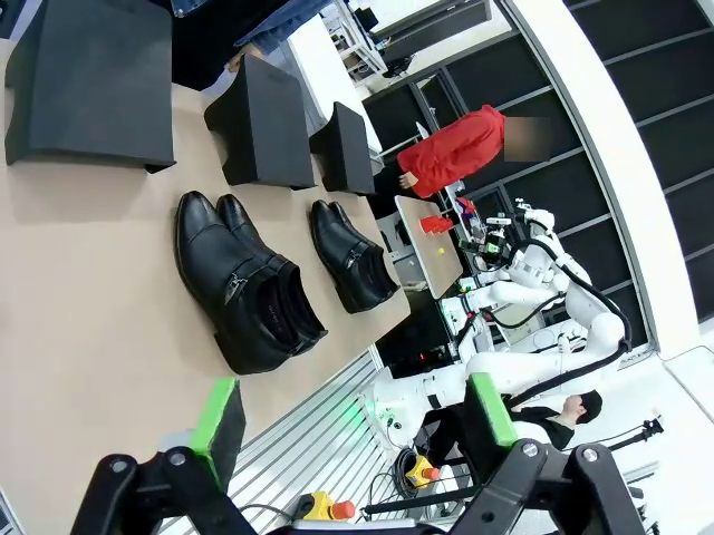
From where the camera sits, does point (677, 438) lie nearer than point (672, 411)? Write 1 for yes and 0 for no.
Answer: 1
Point (621, 415) nearer to the lens than point (111, 264)? Write 1 for yes and 0 for no.
Answer: 0
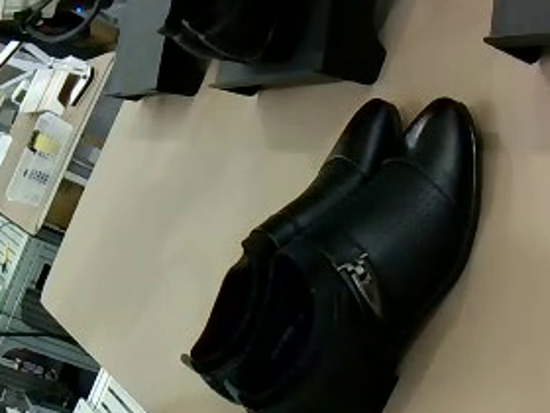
From where the camera sits, does point (134, 176) lie nearer than point (323, 59)? Write 1 for yes and 0 for no.
Answer: 0
Point (232, 203) nearer to the lens than point (309, 246)? Write 1 for yes and 0 for no.
Answer: 0
